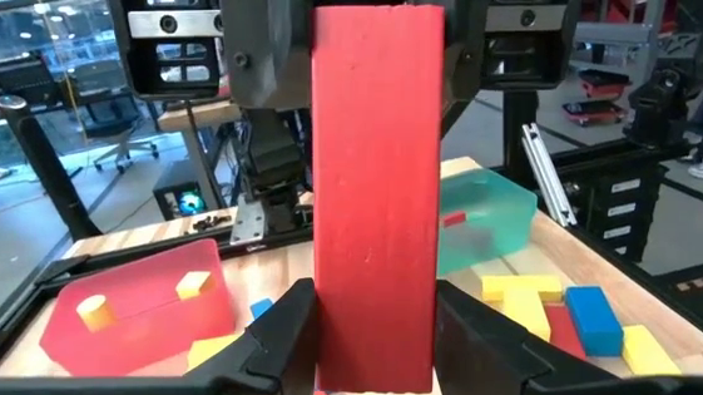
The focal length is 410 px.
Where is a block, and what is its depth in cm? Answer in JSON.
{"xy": [379, 188], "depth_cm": 9.5}
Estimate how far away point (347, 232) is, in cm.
9.7
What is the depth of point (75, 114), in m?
3.510
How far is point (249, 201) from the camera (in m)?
0.704
